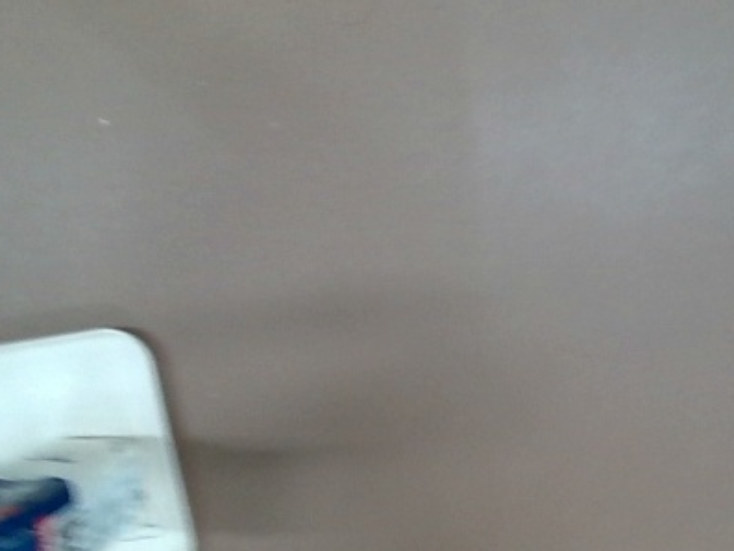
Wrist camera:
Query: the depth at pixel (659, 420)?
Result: 54.9 centimeters
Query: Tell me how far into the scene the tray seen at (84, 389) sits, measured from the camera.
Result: 61.2 centimeters
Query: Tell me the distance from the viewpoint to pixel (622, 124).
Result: 53.4 centimeters
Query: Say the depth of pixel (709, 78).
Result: 52.1 centimeters
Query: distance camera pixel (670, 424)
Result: 54.8 centimeters
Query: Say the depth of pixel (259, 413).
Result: 59.8 centimeters
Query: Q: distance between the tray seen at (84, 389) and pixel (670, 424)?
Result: 47.9 centimeters
